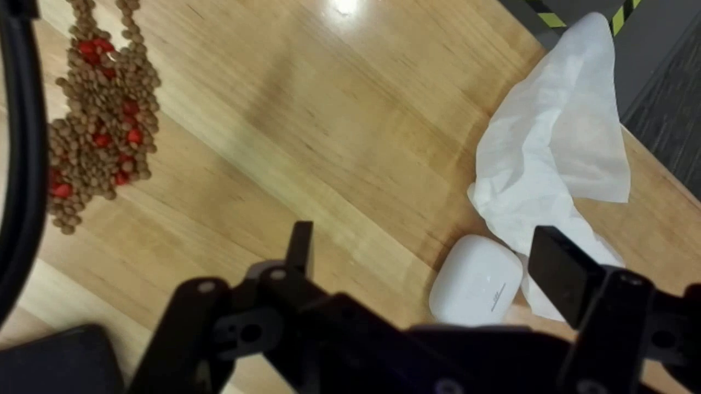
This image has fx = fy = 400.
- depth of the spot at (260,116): 24.7 cm
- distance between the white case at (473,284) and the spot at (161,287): 18.8 cm
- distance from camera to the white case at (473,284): 24.9 cm
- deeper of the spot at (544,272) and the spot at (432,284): the spot at (432,284)
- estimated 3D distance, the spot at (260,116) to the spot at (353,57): 7.1 cm
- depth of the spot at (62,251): 22.5 cm
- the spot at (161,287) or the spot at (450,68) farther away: the spot at (450,68)
